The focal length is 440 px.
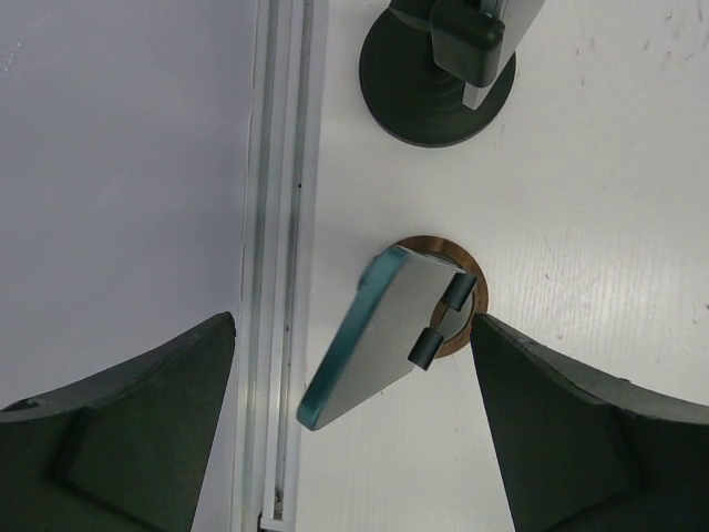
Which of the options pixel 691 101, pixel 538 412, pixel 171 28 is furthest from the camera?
pixel 691 101

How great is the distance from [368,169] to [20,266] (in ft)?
0.756

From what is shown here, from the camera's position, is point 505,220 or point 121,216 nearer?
point 121,216

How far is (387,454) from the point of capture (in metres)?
0.347

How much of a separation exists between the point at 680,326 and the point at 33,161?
39.9cm

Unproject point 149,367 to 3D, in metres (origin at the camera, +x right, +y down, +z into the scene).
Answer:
(-0.046, 0.021, 0.096)

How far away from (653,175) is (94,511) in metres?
0.363

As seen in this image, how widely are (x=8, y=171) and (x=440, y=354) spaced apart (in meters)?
0.274

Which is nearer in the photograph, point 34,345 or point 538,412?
point 538,412

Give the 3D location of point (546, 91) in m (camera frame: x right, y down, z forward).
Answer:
(0.138, -0.132, 0.313)

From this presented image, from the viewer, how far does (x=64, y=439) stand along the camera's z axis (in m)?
0.065

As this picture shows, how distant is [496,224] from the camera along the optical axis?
12.76 inches

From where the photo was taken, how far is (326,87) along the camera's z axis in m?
0.337

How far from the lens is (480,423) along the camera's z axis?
33.5cm

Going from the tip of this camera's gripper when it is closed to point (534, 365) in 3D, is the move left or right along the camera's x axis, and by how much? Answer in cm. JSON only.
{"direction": "right", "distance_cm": 4.1}

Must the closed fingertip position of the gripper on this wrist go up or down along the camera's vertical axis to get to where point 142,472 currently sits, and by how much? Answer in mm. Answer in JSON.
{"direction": "down", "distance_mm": 23}

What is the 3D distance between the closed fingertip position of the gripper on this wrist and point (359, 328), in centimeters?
1.0

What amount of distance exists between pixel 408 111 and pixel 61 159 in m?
0.219

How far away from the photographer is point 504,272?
0.325 m

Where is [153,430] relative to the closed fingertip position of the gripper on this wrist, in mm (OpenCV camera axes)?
(-42, 16, -58)

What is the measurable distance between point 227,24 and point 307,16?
2.65 inches

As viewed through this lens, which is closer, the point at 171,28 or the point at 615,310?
the point at 171,28

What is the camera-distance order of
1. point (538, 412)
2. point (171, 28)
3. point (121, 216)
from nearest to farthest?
point (538, 412), point (121, 216), point (171, 28)

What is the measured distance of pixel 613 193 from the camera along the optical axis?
31.1cm

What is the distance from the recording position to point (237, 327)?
1.250ft

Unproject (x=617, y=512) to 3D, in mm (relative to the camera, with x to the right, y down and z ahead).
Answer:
(42, 38, 69)

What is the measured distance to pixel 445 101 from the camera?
0.309 metres
